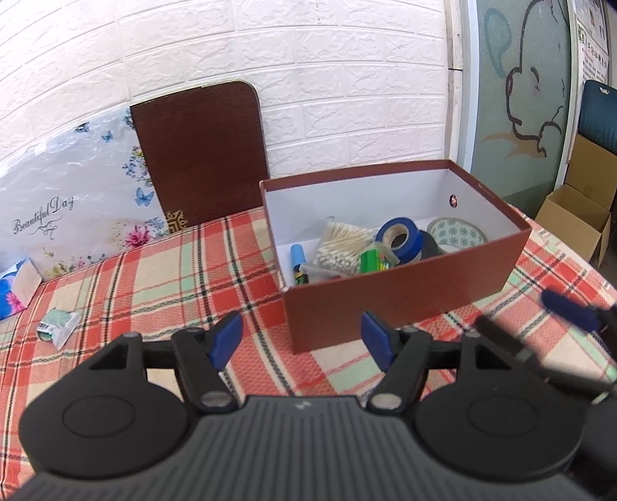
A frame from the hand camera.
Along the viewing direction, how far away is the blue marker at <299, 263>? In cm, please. 36 centimeters
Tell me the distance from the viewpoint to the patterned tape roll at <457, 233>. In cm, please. 37 centimeters
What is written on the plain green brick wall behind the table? The brick wall is white, not green, and has no writing.
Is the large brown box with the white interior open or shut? Open
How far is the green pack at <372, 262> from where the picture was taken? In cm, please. 28 centimeters
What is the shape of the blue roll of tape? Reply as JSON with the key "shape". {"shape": "ring"}
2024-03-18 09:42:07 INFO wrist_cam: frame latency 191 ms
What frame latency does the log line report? 191 ms
